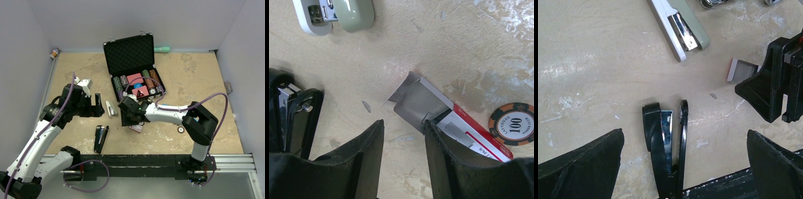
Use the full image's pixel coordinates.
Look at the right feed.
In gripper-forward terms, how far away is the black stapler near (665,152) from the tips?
Roughly 6.8 centimetres.

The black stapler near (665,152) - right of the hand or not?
no

